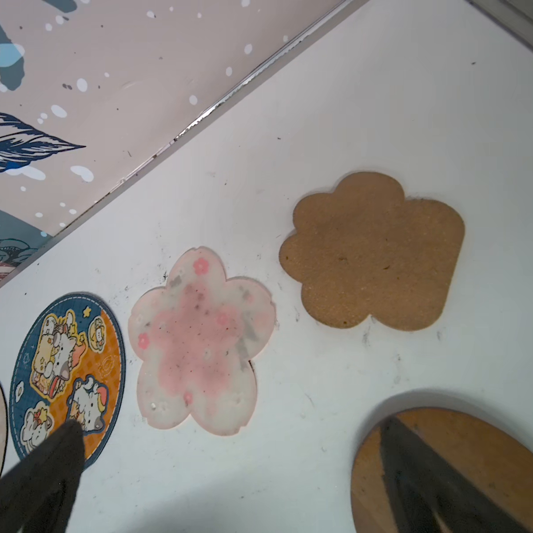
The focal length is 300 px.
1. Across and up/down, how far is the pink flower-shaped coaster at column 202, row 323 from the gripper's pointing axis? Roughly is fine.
3 centimetres left; 8 centimetres down
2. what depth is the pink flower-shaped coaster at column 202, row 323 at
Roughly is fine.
28 centimetres
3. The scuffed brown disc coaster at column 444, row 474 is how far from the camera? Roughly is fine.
7 centimetres
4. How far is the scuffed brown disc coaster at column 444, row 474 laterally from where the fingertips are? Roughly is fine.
5 centimetres right
